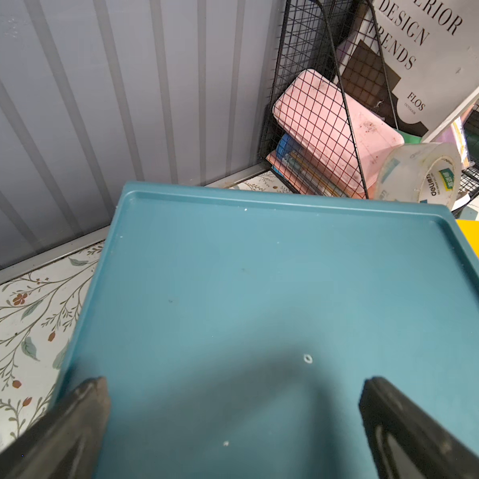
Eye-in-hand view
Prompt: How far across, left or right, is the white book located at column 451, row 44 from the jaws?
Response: 24.0 centimetres to the right, approximately.

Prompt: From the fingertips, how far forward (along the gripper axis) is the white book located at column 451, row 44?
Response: 28.7 centimetres forward.

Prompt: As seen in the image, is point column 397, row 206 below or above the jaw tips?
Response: Point column 397, row 206 appears above the jaw tips in the image.

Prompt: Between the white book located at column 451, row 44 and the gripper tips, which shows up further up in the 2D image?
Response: In the 2D image, the white book located at column 451, row 44 appears further up.

